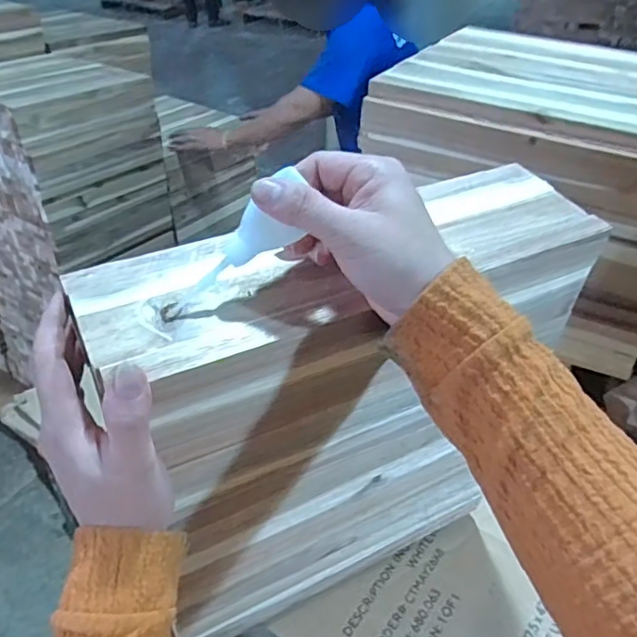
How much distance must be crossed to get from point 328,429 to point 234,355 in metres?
0.123

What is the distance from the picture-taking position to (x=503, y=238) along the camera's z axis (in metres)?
0.397

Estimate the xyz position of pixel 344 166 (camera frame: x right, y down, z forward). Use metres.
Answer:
(0.014, -0.081, 0.316)

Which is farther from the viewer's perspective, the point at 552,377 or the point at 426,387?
the point at 426,387

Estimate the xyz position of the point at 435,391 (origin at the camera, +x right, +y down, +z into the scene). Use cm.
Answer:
(6.1, 3.8, 31.1)

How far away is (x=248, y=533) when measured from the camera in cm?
45.3

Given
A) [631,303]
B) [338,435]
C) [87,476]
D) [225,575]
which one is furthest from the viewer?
[631,303]

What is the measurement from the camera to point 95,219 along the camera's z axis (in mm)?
1432

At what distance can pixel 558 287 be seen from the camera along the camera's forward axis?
0.434 metres

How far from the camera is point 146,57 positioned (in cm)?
184.9

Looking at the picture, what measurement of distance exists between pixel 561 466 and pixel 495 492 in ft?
0.126

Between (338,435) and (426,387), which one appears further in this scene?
(338,435)

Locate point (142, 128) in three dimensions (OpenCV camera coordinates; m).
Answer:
(-0.431, -0.464, 1.450)

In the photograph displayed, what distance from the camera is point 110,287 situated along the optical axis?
34.1 centimetres

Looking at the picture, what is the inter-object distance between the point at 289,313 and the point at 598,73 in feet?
2.107

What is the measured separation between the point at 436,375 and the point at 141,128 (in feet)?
4.389

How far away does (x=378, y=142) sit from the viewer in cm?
74.1

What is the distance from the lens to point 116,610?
11.60 inches

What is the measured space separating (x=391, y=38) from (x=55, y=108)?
782 mm

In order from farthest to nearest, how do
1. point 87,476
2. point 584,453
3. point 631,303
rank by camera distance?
point 631,303 → point 87,476 → point 584,453

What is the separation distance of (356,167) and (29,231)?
131.2 cm

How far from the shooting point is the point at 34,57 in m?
1.483
